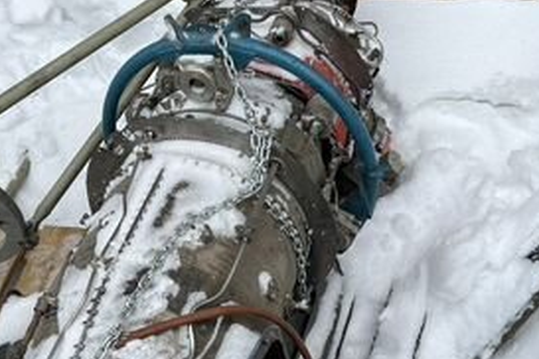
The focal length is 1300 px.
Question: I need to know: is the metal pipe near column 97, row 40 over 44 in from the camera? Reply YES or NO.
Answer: YES

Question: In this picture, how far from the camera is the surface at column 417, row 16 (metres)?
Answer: Estimated at 3.035 m.

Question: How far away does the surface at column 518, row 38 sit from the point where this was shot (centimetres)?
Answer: 292.6 cm, roughly.

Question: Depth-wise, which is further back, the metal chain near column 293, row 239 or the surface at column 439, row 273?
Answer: The surface at column 439, row 273 is farther.

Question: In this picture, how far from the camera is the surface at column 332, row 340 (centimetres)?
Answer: It's 246.1 cm away.

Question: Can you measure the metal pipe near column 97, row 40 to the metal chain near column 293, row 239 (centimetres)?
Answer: ~60.4 cm

